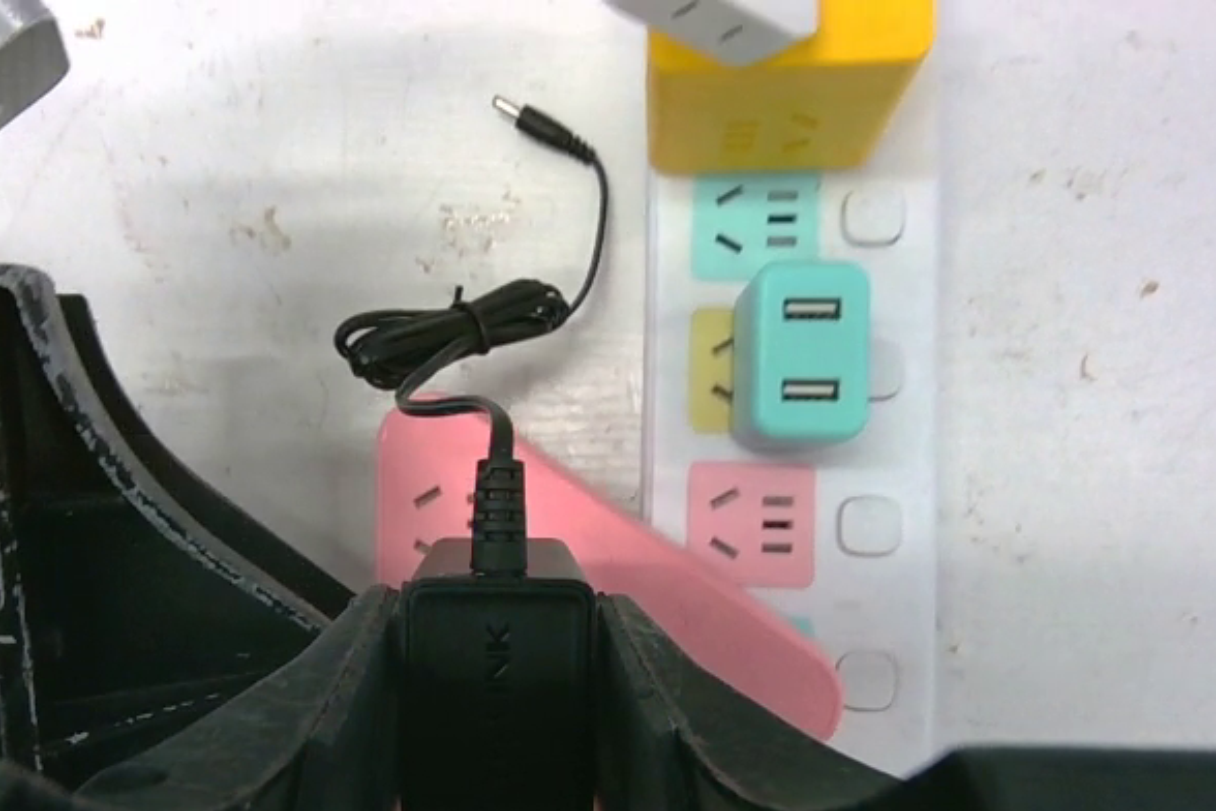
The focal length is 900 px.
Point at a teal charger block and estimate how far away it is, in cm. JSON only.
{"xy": [801, 319], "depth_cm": 19.9}
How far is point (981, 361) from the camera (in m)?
0.266
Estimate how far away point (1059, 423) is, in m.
0.263
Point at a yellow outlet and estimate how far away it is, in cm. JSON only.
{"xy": [710, 321], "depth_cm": 24.6}
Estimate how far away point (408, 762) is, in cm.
12.5
